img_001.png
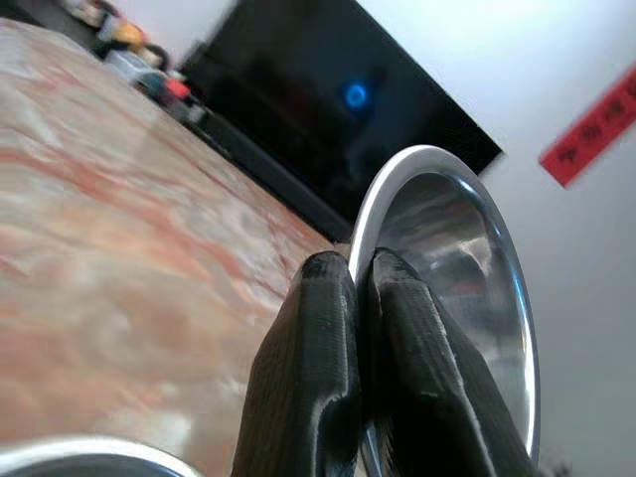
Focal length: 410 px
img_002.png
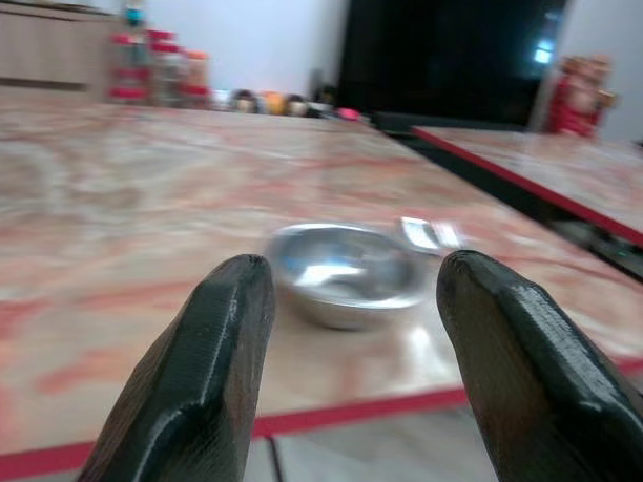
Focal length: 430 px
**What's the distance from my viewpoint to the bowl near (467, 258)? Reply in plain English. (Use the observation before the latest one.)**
About 0.177m.

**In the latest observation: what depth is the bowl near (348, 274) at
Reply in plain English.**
Maybe 0.353m.

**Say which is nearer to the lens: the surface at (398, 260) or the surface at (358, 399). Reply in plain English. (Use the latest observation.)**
The surface at (358, 399), by the look of it.

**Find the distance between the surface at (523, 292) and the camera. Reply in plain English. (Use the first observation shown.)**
The camera is 0.178m from the surface at (523, 292).

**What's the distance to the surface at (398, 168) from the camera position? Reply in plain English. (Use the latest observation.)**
The depth is 0.825m.

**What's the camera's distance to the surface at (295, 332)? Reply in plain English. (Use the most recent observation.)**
Maybe 0.301m.

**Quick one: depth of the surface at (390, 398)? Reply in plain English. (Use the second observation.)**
Roughly 0.260m from the viewpoint.

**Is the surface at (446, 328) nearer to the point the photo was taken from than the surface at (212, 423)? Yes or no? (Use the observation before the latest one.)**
Yes.

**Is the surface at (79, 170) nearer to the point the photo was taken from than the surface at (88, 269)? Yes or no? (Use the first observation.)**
No.

